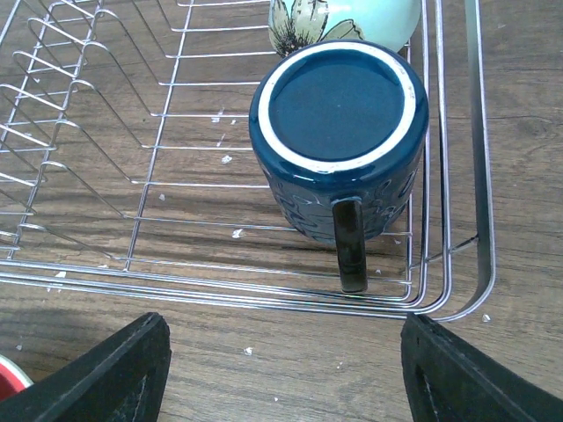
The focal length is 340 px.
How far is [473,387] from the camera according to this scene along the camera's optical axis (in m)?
0.060

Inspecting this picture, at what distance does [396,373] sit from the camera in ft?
0.703

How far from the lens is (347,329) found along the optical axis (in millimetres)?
229

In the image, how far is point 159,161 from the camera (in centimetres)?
30.4

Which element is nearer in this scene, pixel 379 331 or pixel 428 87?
pixel 379 331

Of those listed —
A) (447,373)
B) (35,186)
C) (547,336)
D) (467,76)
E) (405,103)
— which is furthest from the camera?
(35,186)

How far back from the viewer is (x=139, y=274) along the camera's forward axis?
0.273 metres

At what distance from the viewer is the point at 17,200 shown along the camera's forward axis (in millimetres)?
320

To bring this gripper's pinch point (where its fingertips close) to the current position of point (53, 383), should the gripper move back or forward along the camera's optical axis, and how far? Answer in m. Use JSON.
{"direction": "back", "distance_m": 0.038}

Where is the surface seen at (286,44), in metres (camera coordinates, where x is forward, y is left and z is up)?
(0.258, -0.005, 0.126)

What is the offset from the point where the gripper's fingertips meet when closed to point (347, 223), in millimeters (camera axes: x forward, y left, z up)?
(59, -29, 29)

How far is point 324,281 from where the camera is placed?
0.793 feet

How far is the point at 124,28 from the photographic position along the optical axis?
0.362 m

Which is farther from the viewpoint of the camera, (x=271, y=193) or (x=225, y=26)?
(x=225, y=26)

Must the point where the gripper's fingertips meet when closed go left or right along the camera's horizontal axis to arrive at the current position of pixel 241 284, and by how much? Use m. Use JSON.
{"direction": "left", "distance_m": 0.030}

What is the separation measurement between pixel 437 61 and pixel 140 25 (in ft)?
0.998

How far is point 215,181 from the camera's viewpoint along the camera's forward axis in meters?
0.286

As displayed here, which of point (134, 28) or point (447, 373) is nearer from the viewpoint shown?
point (447, 373)

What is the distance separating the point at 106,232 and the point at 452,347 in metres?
0.288

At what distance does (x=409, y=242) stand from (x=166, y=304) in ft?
0.604

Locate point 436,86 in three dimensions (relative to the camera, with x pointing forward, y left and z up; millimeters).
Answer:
(271, -125, 99)

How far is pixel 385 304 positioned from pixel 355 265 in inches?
3.17

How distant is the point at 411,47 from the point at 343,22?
0.090m

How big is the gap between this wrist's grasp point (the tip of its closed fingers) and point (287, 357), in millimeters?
150

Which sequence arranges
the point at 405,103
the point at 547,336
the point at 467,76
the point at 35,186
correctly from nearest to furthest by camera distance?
the point at 405,103
the point at 547,336
the point at 467,76
the point at 35,186

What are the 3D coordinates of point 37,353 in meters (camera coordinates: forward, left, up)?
(0.270, 0.193, -0.114)

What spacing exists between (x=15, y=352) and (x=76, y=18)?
0.360 meters
